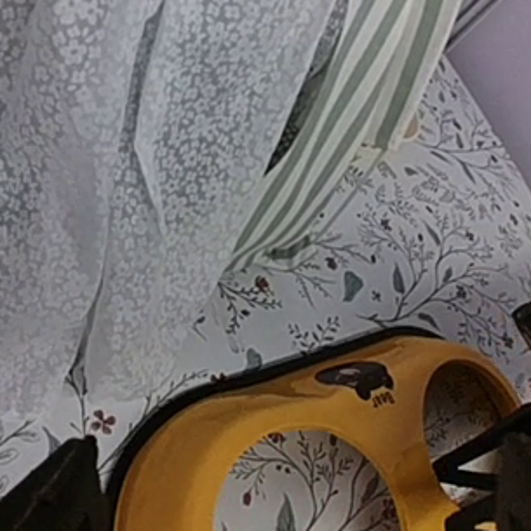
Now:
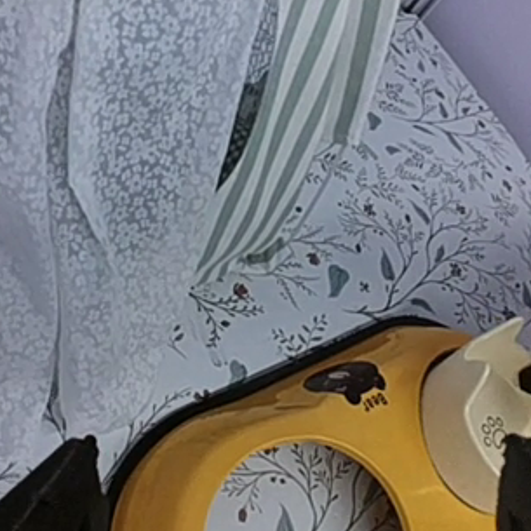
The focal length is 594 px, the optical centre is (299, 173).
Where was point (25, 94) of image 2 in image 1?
[119, 50]
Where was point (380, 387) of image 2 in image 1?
[388, 386]
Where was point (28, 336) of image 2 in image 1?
[68, 293]
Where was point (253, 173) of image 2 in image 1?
[298, 165]
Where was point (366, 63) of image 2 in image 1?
[416, 73]
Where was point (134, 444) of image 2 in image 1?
[149, 418]
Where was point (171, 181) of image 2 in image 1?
[224, 161]
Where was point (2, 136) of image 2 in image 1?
[88, 87]
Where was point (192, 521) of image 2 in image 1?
[206, 494]
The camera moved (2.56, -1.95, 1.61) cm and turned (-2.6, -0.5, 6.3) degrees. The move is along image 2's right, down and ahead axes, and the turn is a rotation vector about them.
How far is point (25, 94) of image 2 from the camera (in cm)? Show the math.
Same point in image 1: (119, 50)
Lens distortion: too large to triangulate
Depth by eye ≈ 19.0 cm
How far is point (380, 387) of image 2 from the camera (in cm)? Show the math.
Same point in image 1: (388, 386)
Lens distortion: too large to triangulate
Depth by eye ≈ 36.0 cm
